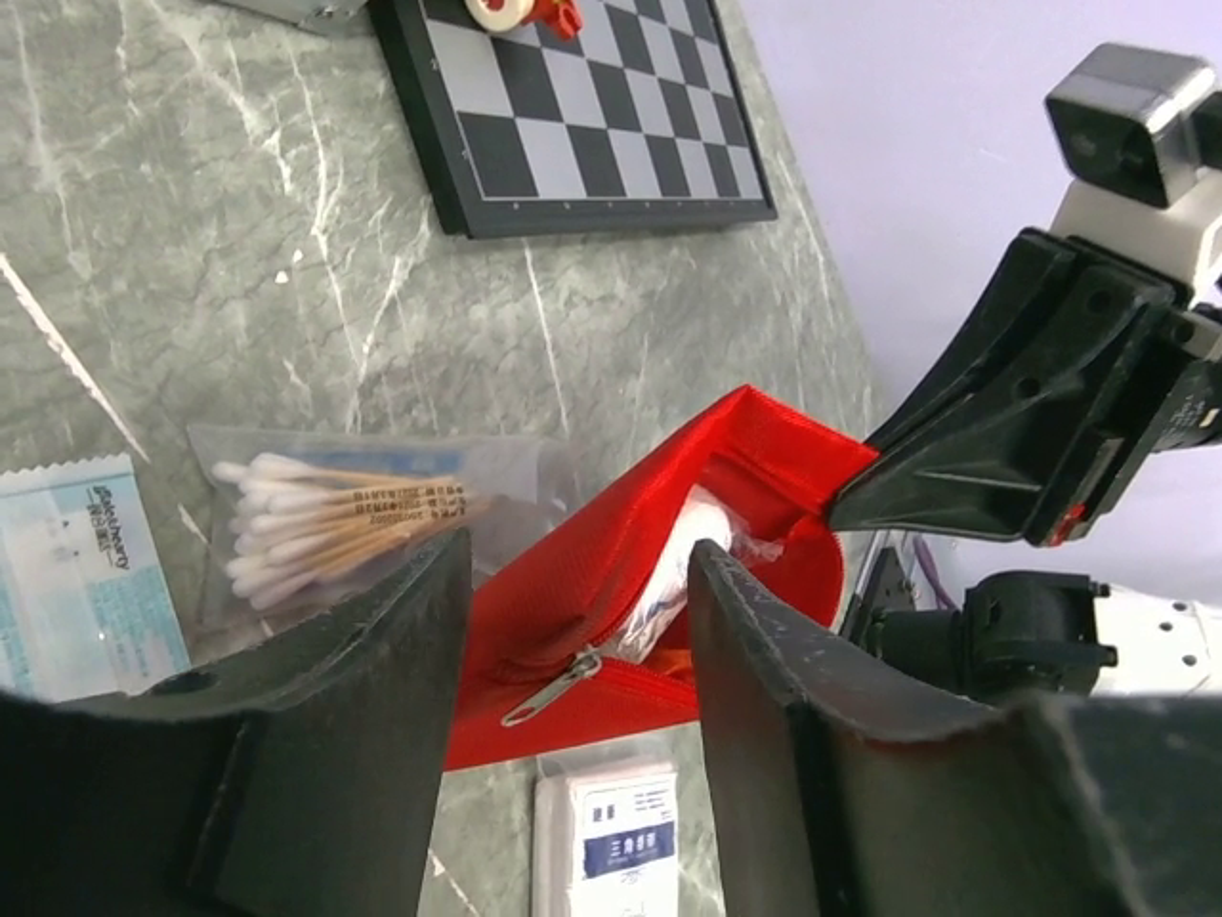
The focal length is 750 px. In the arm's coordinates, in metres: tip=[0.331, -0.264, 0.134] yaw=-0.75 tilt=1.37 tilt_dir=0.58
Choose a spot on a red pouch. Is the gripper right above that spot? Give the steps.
Red pouch: at (791, 472)
Spot straight below the gripper: (281, 613)
Offset right in the image ~ 0.110 m
Offset up in the image ~ 0.051 m
Image right, in the arm's axes = (cos(yaw), sin(yaw)) = (cos(-0.75), sin(-0.75)) = (0.732, -0.682)
Image up, in the arm's axes = (-sin(yaw), cos(yaw)) = (0.682, 0.732)
Move = offset right * image right + offset up * image up = 0.110 * (0.732, -0.682) + 0.051 * (0.682, 0.732) = (0.115, -0.038) m
Target = tip + move = (0.331, -0.264) + (0.115, -0.038) = (0.446, -0.302) m
Length of the move = sqrt(0.115**2 + (-0.038)**2) = 0.121 m
Lined up (within 0.02 m)? 0.121 >= 0.02, so no
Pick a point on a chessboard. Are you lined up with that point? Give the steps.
Chessboard: at (613, 128)
Spot straight below the gripper: (281, 613)
Offset right in the image ~ 0.115 m
Offset up in the image ~ 0.258 m
Image right, in the arm's axes = (cos(yaw), sin(yaw)) = (cos(-0.75), sin(-0.75)) = (0.732, -0.682)
Image up, in the arm's axes = (-sin(yaw), cos(yaw)) = (0.682, 0.732)
Move = offset right * image right + offset up * image up = 0.115 * (0.732, -0.682) + 0.258 * (0.682, 0.732) = (0.260, 0.110) m
Target = tip + move = (0.331, -0.264) + (0.260, 0.110) = (0.591, -0.154) m
Length of the move = sqrt(0.260**2 + 0.110**2) = 0.282 m
Lined up (within 0.02 m)? 0.282 >= 0.02, so no
